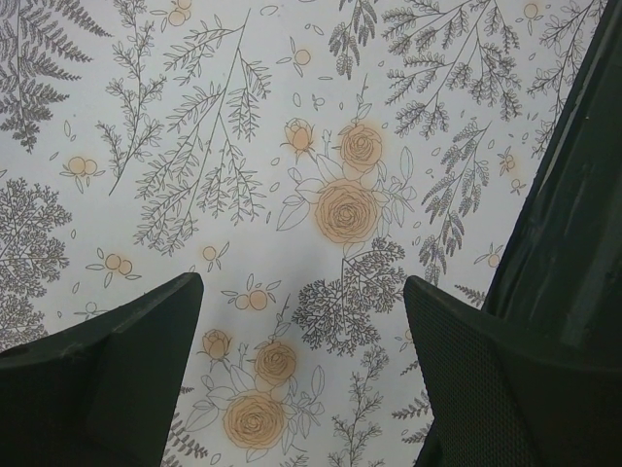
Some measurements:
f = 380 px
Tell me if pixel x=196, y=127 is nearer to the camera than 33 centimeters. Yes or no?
Yes
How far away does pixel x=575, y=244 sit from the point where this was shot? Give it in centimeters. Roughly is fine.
Roughly 25 centimeters
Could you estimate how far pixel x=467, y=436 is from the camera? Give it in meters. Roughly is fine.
Roughly 0.09 meters
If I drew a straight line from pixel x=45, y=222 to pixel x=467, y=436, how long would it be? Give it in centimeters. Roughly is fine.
Roughly 24 centimeters
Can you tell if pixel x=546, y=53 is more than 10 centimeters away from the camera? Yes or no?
Yes
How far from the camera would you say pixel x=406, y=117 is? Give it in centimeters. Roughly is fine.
Roughly 24 centimeters
